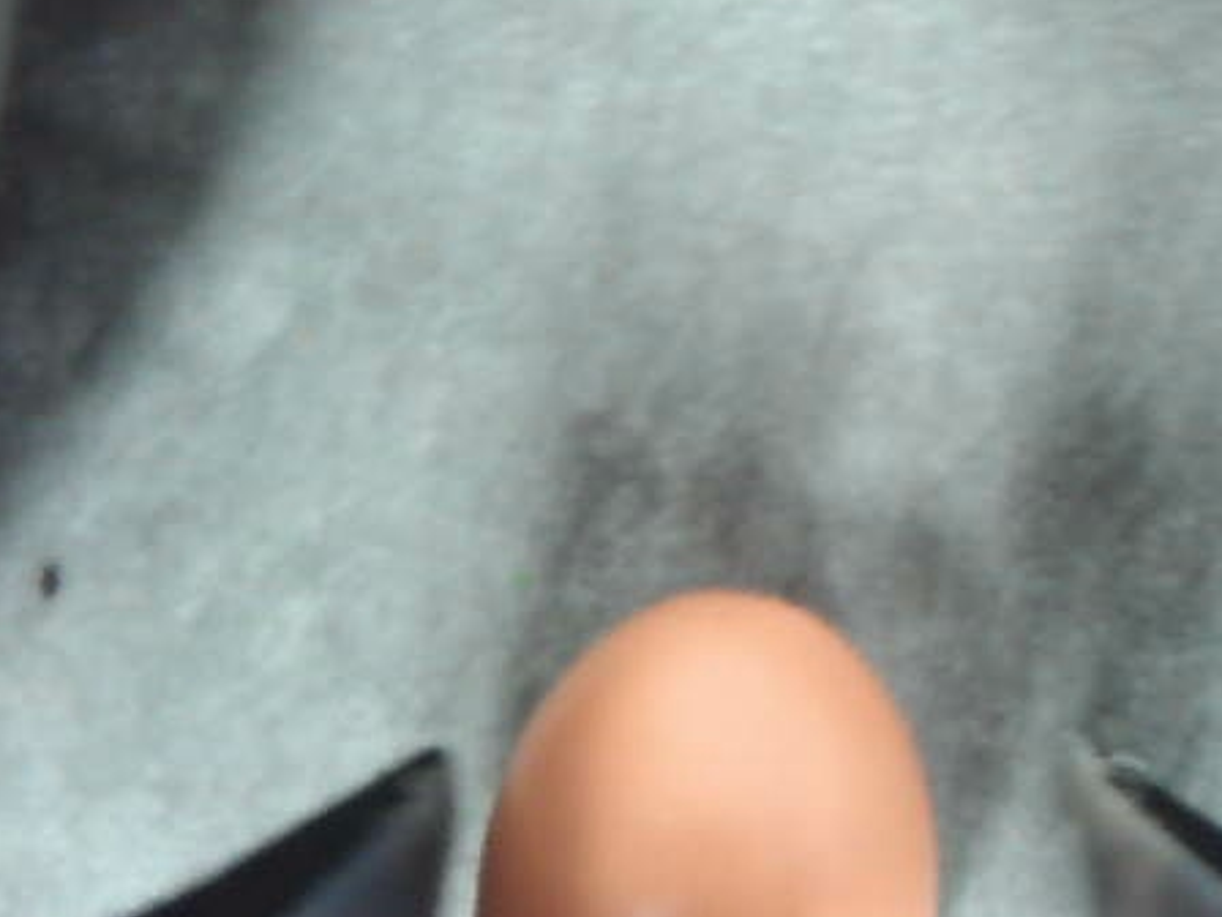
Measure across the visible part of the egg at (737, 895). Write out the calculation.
True span ≈ 4.2 cm
Edge pixels: (478, 895), (936, 895)
Span in the image = 936 - 478 = 458 px
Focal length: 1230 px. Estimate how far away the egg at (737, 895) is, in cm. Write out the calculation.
Distance = focal length · true span / span in the image = 1230 · 4.2 / 458 = 11.3 cm
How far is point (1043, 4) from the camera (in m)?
0.131
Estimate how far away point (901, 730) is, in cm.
11.6
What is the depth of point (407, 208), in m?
0.140
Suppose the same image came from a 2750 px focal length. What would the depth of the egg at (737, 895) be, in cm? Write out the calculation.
Distance = focal length · true span / span in the image = 2750 · 4.2 / 458 = 25.2 cm
